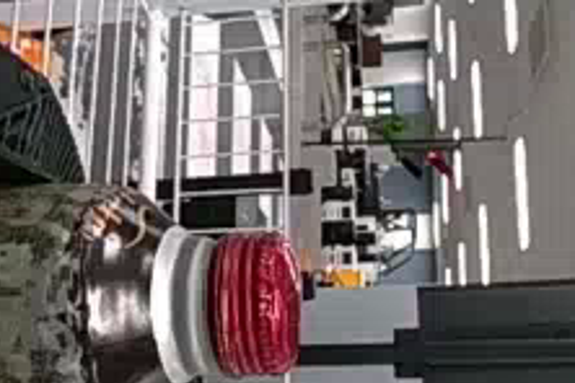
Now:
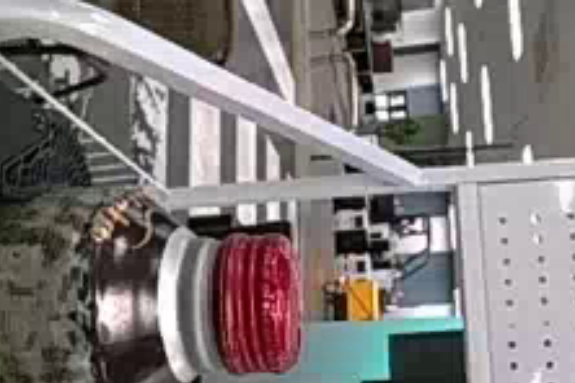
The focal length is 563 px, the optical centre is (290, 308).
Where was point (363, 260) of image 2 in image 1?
[350, 251]
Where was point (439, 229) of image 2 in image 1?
[423, 225]
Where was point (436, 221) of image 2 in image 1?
[421, 217]
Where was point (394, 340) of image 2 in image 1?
[423, 293]
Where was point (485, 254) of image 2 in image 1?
out of view
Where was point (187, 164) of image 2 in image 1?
[185, 132]
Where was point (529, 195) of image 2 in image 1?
out of view
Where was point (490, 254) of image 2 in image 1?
out of view
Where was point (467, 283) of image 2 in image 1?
out of view
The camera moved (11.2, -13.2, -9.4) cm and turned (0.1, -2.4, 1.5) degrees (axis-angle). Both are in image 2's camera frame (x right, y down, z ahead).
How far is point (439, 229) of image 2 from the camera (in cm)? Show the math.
In image 1: (423, 225)
Lens distortion: small
Without the rotation = (423, 225) rotated by (-0.1, 2.4, -1.5) degrees = (446, 221)
Shift in y = 221 - 229 = -8 px, too small to triangulate
Depth: about 864.1 cm
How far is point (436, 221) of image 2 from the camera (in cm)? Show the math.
In image 1: (421, 217)
Lens distortion: small
Without the rotation = (421, 217) rotated by (-0.1, 2.4, -1.5) degrees = (444, 213)
Shift in x = 444 - 436 = 8 px, too small to triangulate
Depth: about 868.2 cm
